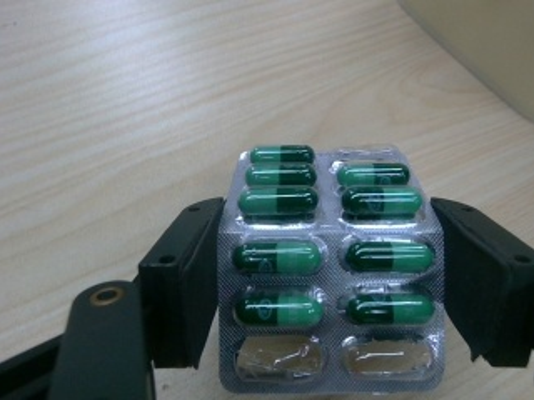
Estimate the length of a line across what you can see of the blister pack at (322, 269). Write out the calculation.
True size ≈ 5.3 cm
Endpoints: (219, 269), (443, 269)
Size in the image = 443 - 219 = 224 px
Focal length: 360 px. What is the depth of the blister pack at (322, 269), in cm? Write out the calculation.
Depth = focal length × true size / size in the image = 360 × 5.3 / 224 = 8.5 cm
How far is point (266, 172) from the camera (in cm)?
9.6
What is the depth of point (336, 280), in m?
0.082
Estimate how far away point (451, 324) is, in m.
0.108
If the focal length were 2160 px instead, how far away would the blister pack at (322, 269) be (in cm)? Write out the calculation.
Depth = focal length × true size / size in the image = 2160 × 5.3 / 224 = 51.1 cm
